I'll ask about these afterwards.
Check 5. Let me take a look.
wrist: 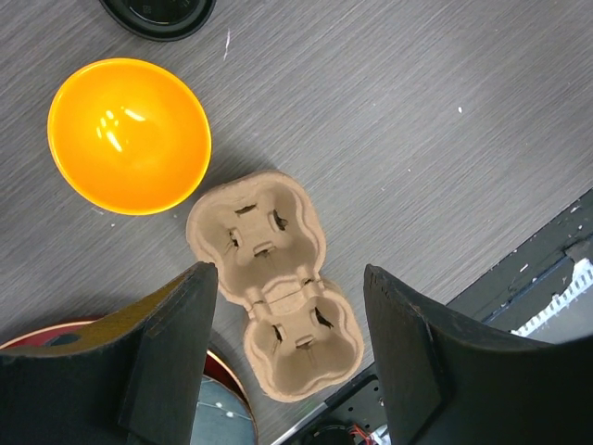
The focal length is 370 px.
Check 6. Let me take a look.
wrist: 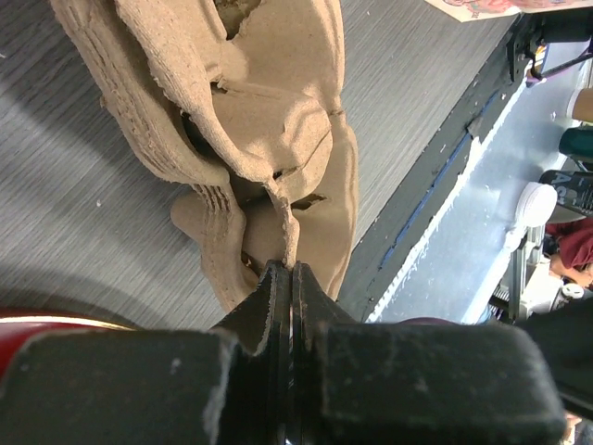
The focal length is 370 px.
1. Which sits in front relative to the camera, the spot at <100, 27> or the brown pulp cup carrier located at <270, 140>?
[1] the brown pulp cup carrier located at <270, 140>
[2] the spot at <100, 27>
[2] the spot at <100, 27>
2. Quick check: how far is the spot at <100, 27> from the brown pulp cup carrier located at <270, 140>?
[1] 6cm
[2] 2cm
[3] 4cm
[1] 6cm
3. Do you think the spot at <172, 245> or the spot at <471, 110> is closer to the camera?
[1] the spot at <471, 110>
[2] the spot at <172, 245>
[2] the spot at <172, 245>
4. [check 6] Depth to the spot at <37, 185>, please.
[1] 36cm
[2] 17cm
[2] 17cm
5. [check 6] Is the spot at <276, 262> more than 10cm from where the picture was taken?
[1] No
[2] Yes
[2] Yes
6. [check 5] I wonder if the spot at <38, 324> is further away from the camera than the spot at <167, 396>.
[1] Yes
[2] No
[1] Yes
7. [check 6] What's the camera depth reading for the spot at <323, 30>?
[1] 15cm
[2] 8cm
[1] 15cm
